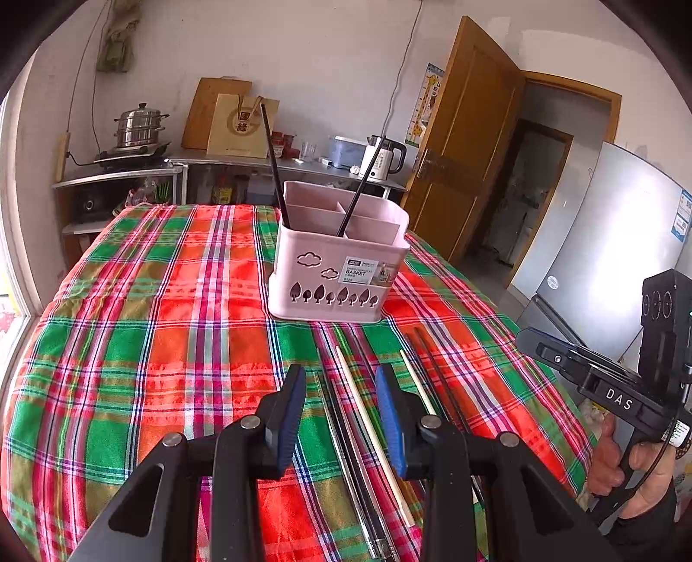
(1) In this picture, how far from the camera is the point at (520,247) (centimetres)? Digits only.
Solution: 328.3
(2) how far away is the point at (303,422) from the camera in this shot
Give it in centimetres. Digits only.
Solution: 20.7
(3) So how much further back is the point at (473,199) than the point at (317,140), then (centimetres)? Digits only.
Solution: 22.7
